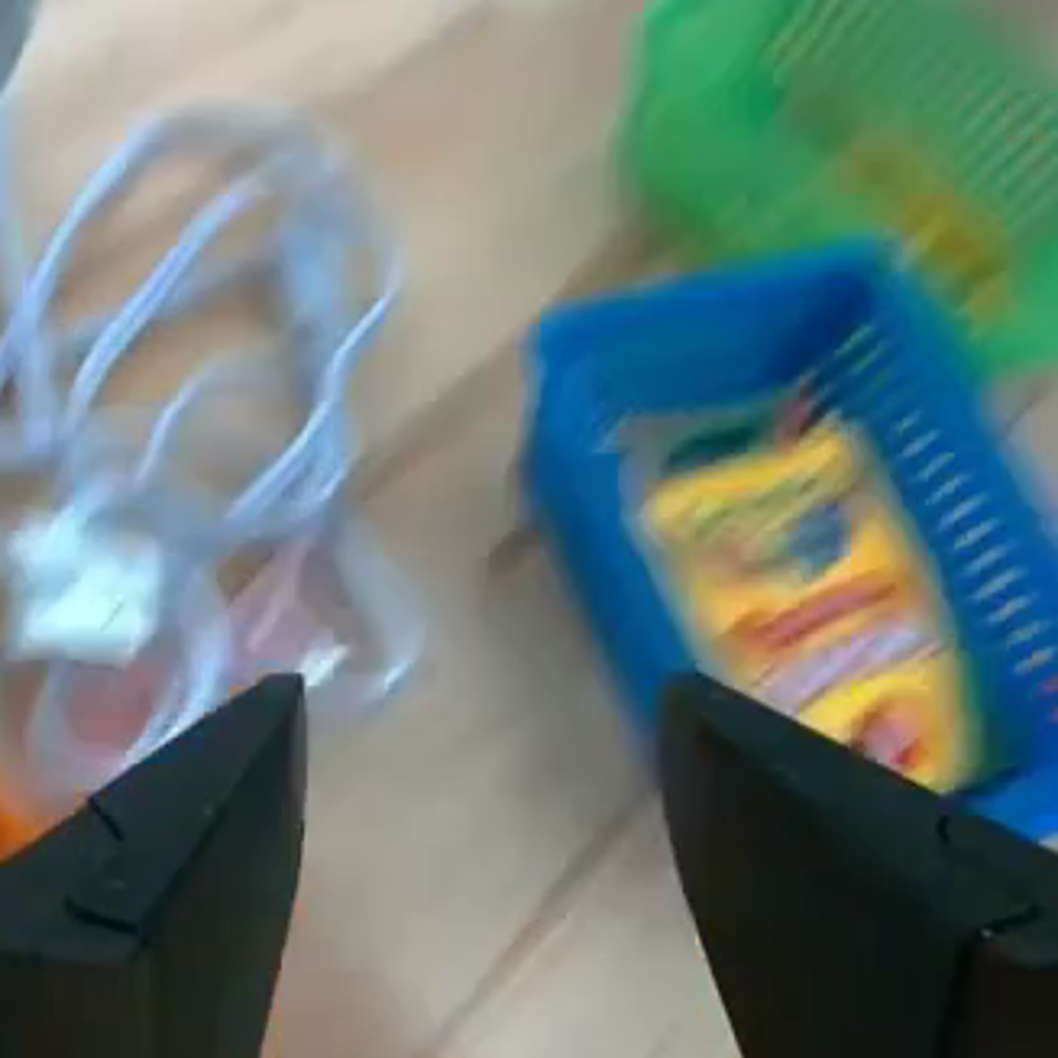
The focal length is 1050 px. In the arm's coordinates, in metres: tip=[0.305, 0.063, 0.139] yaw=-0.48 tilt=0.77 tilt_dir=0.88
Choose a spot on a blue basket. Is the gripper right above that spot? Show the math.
Blue basket: at (690, 344)
Spot straight below the gripper: (306, 855)
Error right in the picture ≈ 0.094 m
Error up in the picture ≈ 0.130 m
Picture right, in the arm's axes = (cos(yaw), sin(yaw)) = (cos(-0.48), sin(-0.48)) = (0.887, -0.462)
Picture up, in the arm's axes = (-sin(yaw), cos(yaw)) = (0.462, 0.887)
Move = error right * picture right + error up * picture up = 0.094 * (0.887, -0.462) + 0.130 * (0.462, 0.887) = (0.143, 0.072) m
Goal = tip + move = (0.305, 0.063) + (0.143, 0.072) = (0.448, 0.135) m
Length of the move = sqrt(0.143^2 + 0.072^2) = 0.160 m
Lined up (within 0.02 m)? 0.160 >= 0.02, so no
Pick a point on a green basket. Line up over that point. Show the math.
Green basket: at (849, 111)
Spot straight below the gripper: (306, 855)
Error right in the picture ≈ 0.184 m
Error up in the picture ≈ 0.257 m
Picture right, in the arm's axes = (cos(yaw), sin(yaw)) = (cos(-0.48), sin(-0.48)) = (0.887, -0.462)
Picture up, in the arm's axes = (-sin(yaw), cos(yaw)) = (0.462, 0.887)
Move = error right * picture right + error up * picture up = 0.184 * (0.887, -0.462) + 0.257 * (0.462, 0.887) = (0.282, 0.143) m
Goal = tip + move = (0.305, 0.063) + (0.282, 0.143) = (0.587, 0.206) m
Length of the move = sqrt(0.282^2 + 0.143^2) = 0.316 m
Lined up before the move (within 0.02 m)? 0.316 >= 0.02, so no
